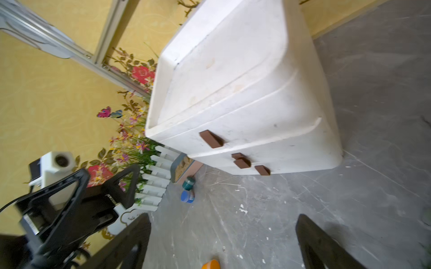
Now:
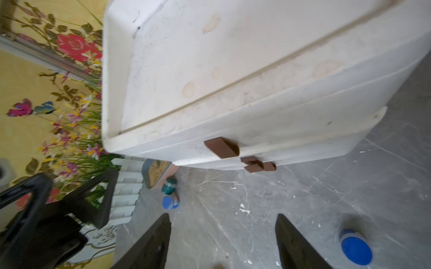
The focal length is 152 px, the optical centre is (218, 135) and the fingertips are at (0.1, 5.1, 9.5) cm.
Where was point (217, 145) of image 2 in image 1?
[207, 136]
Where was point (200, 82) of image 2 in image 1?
[198, 96]
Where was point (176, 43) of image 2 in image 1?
[193, 74]
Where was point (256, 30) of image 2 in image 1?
[225, 68]
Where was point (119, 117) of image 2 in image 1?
[157, 117]
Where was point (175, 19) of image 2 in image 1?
[196, 59]
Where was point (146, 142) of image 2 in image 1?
[166, 129]
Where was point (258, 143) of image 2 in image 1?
[237, 140]
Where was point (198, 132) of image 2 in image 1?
[192, 124]
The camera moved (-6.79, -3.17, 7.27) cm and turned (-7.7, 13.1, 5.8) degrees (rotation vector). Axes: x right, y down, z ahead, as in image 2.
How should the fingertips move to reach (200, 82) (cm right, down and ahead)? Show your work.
Match in image 1: (198, 96)
Lens distortion: small
Corrected for the turn = (198, 96) rotated by (7.7, -13.1, -5.8) degrees = (154, 74)
Shift in x = 154 − 200 = -46 px
Pixels from centre = 154 − 218 = -64 px
Depth = (focal length × move right − pixels from centre × move ahead) / shift = (152 × (-6.79) − (-64) × 7.27) / (-46) = (-1032.08 − (-465.28)) / (-46) = -566.8 / (-46) = 12.3 cm
Right of the camera ≈ -1.5 cm
Down from the camera ≈ -4.0 cm
From the fingertips = (right, down, depth) − fingertips = (-1.5, -4.0, 12.3) − (0.1, 5.1, 9.5) = (-1.6, -9.1, 2.8) cm
Between the fingers? no
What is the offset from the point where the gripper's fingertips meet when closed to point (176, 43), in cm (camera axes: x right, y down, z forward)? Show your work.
Match in image 1: (193, 74)
Lens distortion: small
Corrected for the turn = (193, 74) rotated by (7.7, -13.1, -5.8) degrees = (144, 48)
Shift in x = 144 − 176 = -32 px
Pixels from centre = 144 − 218 = -74 px
Depth = (focal length × move right − pixels from centre × move ahead) / shift = (152 × (-6.79) − (-74) × 7.27) / (-32) = (-1032.08 − (-537.98)) / (-32) = -494.1 / (-32) = 15.4 cm
Right of the camera ≈ -4.3 cm
Down from the camera ≈ -8.7 cm
From the fingertips = (right, down, depth) − fingertips = (-4.3, -8.7, 15.4) − (0.1, 5.1, 9.5) = (-4.4, -13.8, 5.9) cm
Between the fingers? no
